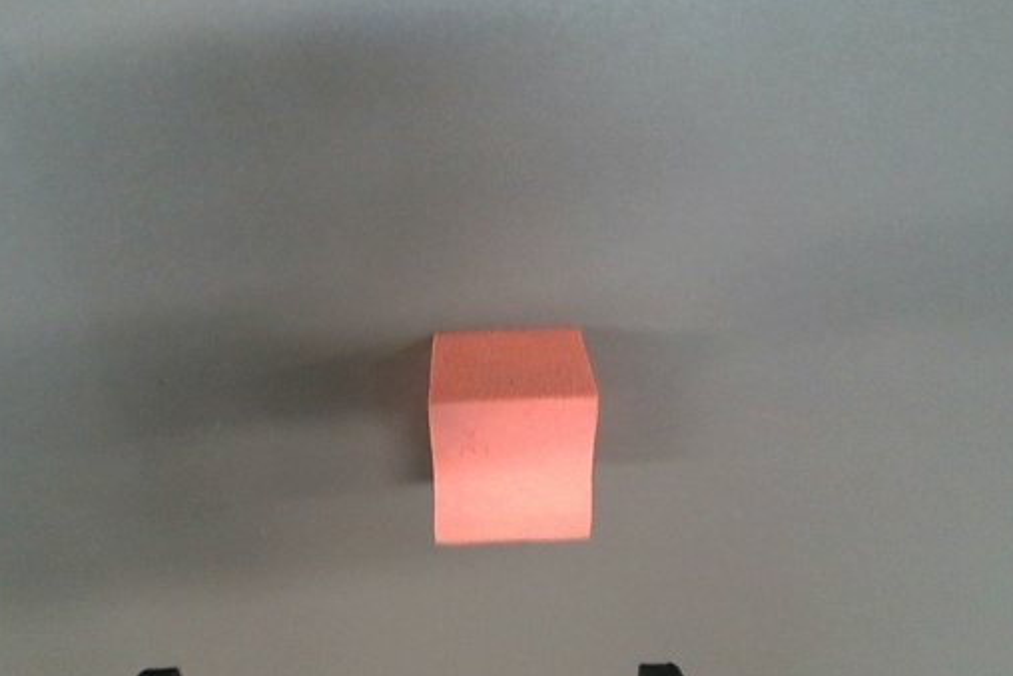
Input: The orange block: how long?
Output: ~81 mm
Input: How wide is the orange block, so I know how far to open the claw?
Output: ~58 mm
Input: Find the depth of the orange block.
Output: ~268 mm
